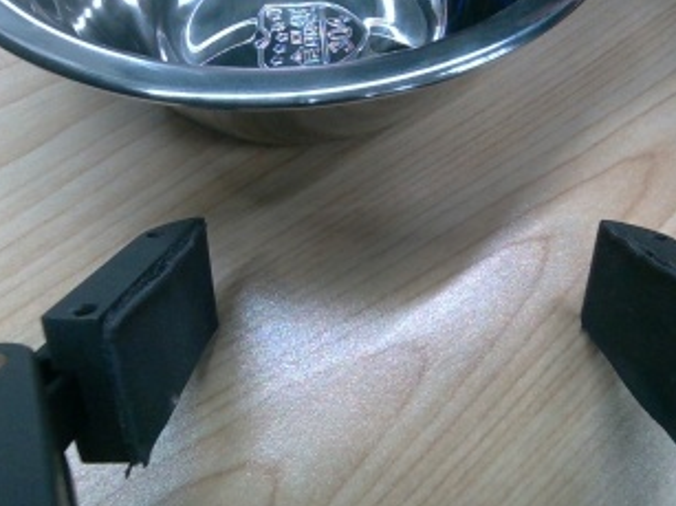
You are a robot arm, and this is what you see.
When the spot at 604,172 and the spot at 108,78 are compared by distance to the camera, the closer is the spot at 108,78.
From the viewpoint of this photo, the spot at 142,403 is 7.3 cm away.
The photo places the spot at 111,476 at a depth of 10.0 cm.
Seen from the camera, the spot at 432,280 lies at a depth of 11.0 cm.
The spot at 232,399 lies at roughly 10.4 cm from the camera.
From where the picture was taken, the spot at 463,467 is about 9.5 cm away.
